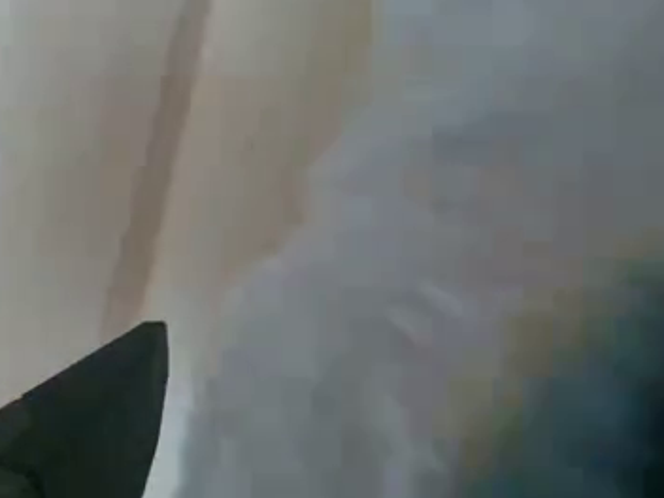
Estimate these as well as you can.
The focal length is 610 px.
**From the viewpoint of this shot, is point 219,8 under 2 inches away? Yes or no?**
no

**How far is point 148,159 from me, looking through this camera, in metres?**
0.148 metres

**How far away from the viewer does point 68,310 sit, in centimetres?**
15.1 centimetres

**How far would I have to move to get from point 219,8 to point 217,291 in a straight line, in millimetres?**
68 millimetres

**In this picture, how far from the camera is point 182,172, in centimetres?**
14.8 centimetres

